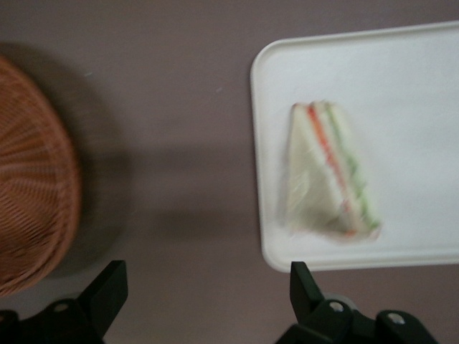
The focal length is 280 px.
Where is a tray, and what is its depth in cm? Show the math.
Location: (267, 247)
Opposite edges: (353, 32), (365, 267)
Apparent span = √((365 - 353)² + (267 - 32)²) = 235 px
Real span ≈ 27.3 cm
Depth = focal length · real span / apparent span = 280 · 27.3 / 235 = 32.5 cm
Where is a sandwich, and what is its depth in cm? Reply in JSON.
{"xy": [331, 173], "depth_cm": 32.0}
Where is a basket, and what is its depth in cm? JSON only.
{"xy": [33, 208], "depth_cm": 33.5}
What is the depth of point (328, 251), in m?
0.345
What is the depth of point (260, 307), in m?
0.373
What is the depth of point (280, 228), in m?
0.340
